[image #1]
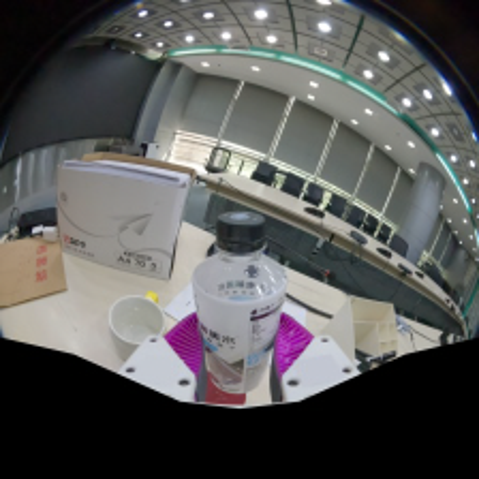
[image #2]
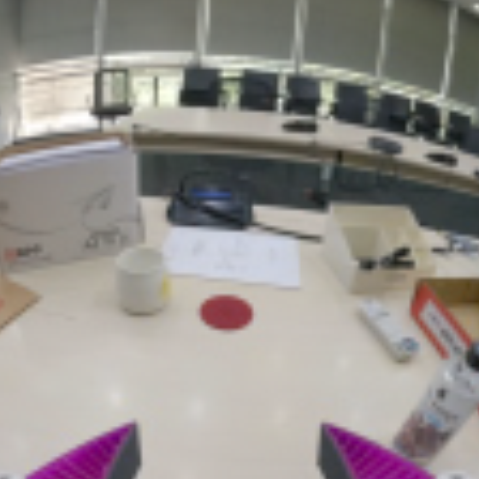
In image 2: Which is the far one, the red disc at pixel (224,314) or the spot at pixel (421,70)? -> The spot at pixel (421,70) is the farther one.
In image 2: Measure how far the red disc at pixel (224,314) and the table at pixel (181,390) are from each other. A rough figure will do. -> 178 mm
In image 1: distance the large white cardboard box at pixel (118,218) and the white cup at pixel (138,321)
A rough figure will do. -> ~188 mm
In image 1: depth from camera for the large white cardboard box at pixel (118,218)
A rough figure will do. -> Looks like 294 mm.
